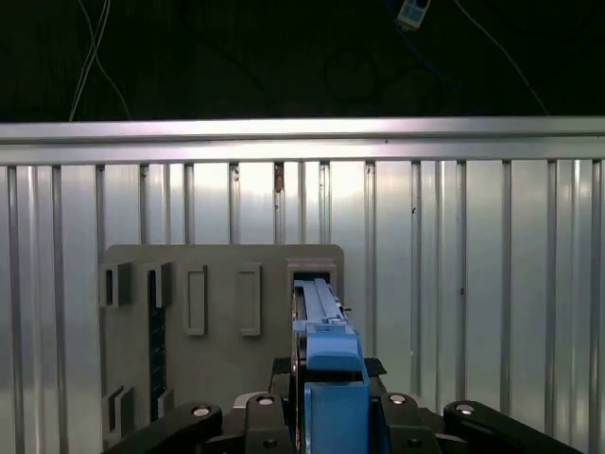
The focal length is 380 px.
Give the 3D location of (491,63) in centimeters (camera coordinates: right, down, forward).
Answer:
(58.5, -51.3, 113.9)

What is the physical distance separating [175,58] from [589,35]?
127.6cm

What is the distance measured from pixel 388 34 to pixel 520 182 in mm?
987

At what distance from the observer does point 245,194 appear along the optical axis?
33.1 cm

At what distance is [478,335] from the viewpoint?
1.080ft

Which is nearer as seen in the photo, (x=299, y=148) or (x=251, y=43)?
(x=299, y=148)

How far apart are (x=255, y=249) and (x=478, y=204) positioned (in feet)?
0.651

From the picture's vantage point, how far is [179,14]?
1.155 meters

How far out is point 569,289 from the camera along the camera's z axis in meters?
0.327

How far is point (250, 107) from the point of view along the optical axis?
3.794 ft

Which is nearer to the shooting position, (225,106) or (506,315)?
(506,315)

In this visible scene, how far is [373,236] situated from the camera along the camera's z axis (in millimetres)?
331

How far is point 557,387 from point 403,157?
0.803ft

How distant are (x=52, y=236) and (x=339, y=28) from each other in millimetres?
1074

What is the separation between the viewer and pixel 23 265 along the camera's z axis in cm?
33.4

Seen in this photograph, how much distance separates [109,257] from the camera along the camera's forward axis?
0.327 meters

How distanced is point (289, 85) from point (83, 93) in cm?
65.0

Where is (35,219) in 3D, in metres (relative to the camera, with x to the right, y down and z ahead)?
(-0.239, -0.010, 0.335)

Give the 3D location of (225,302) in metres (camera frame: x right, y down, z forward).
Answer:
(-0.064, 0.061, 0.323)

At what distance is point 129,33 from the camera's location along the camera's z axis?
1.162 m
